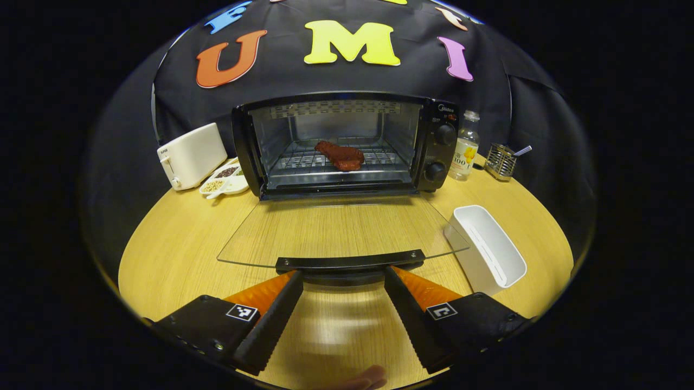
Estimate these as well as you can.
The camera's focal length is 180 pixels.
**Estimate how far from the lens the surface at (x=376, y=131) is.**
Estimated at 41.8 centimeters.

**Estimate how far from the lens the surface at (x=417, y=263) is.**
Estimated at 15.3 centimeters.

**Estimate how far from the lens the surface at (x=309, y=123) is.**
Estimated at 39.3 centimeters.

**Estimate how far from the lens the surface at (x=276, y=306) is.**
Estimated at 8.1 centimeters.

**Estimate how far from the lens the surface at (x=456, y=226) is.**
Estimated at 18.3 centimeters.

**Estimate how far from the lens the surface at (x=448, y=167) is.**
Estimated at 24.1 centimeters.

